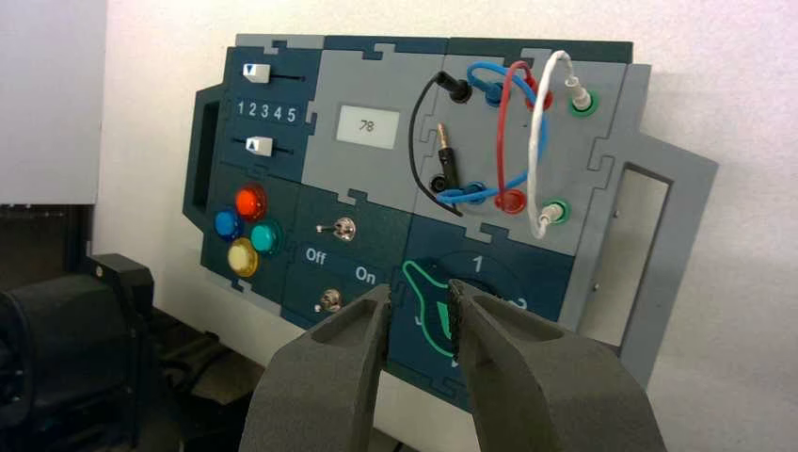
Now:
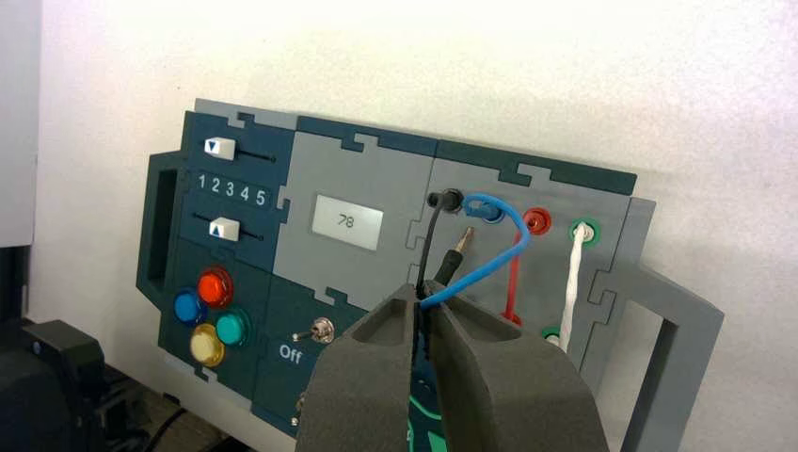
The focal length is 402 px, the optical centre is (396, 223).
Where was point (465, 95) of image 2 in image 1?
[481, 21]
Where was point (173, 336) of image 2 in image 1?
[213, 254]
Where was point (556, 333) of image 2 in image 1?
[558, 202]
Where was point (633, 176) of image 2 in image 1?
[629, 44]
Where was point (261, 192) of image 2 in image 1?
[292, 110]
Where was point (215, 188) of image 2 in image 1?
[251, 112]
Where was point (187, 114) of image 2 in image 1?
[229, 50]
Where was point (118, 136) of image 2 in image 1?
[169, 97]
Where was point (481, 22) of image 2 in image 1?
out of view
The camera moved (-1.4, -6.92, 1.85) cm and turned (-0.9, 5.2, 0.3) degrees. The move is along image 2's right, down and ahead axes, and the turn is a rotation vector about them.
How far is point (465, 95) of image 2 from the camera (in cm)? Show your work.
In image 1: (481, 21)
Lens distortion: small
Corrected for the turn = (481, 21) rotated by (0.9, -5.2, -0.3) degrees = (443, 16)
Shift in y = 16 - 95 = -79 px
Pixels from centre = 16 - 223 = -207 px
Depth = (focal length * move down - pixels from centre * move ahead) / shift = (402 * (-6.92) - (-207) * 1.85) / (-79) = (-2781.84 - (-382.95)) / (-79) = -2398.89 / (-79) = 30.4 cm
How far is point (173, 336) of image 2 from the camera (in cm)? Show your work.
In image 1: (213, 254)
Lens distortion: small
Corrected for the turn = (213, 254) rotated by (0.9, -5.2, -0.3) degrees = (167, 250)
Shift in y = 250 - 336 = -86 px
Pixels from centre = 250 - 223 = 27 px
Depth = (focal length * move down - pixels from centre * move ahead) / shift = (402 * (-6.92) - 27 * 1.85) / (-86) = (-2781.84 - 49.95) / (-86) = -2831.79 / (-86) = 32.9 cm
